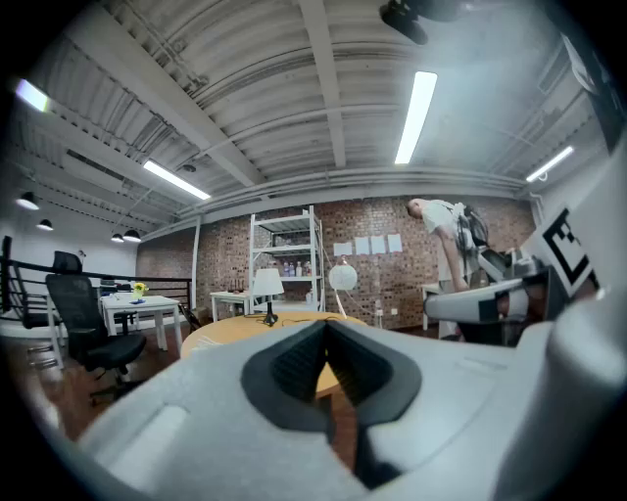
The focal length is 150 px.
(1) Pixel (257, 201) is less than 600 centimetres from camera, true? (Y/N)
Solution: Y
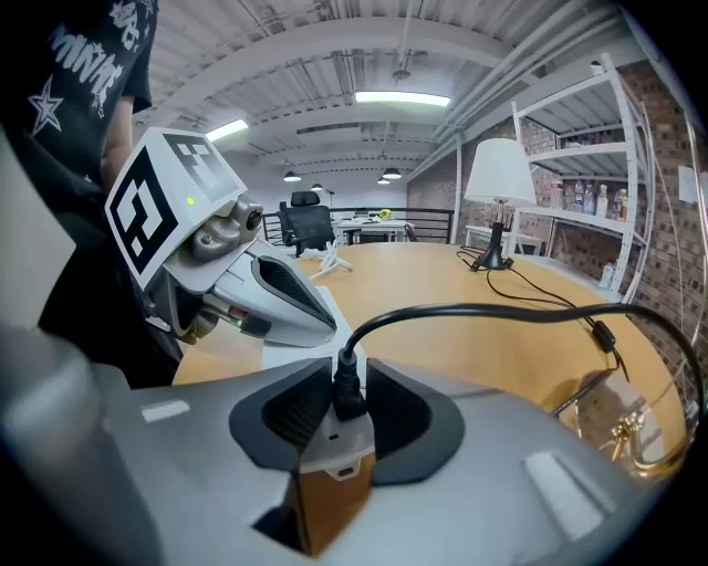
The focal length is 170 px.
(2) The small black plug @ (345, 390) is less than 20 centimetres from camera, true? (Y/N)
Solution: Y
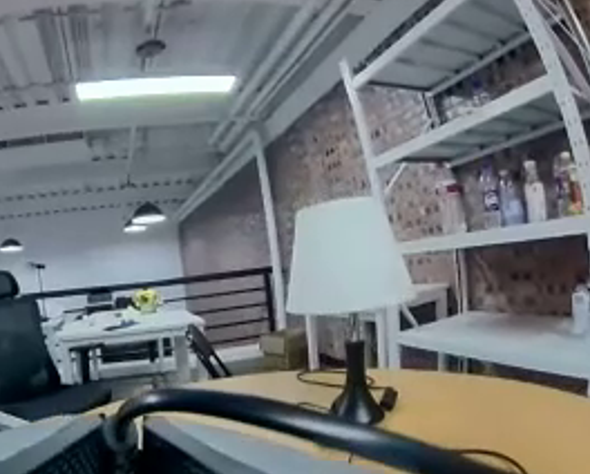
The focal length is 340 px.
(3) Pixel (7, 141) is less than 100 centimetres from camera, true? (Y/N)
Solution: N
